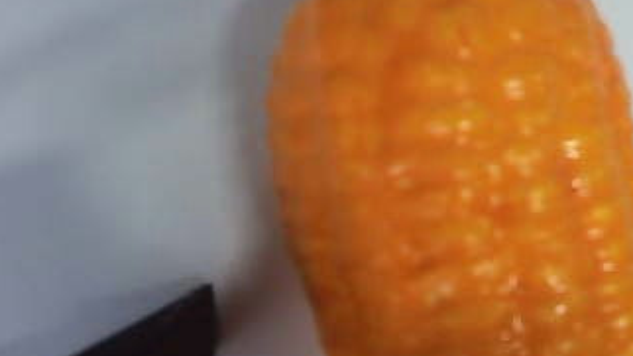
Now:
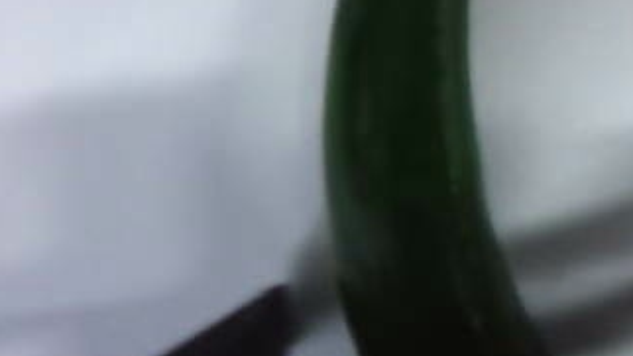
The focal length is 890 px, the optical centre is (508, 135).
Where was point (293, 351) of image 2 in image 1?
on the gripper
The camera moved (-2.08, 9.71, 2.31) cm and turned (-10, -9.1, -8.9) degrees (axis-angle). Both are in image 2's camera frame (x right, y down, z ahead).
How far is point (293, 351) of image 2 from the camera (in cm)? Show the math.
Match in image 1: it moves with the camera, so can't triangulate
Depth by eye ≈ 13.0 cm
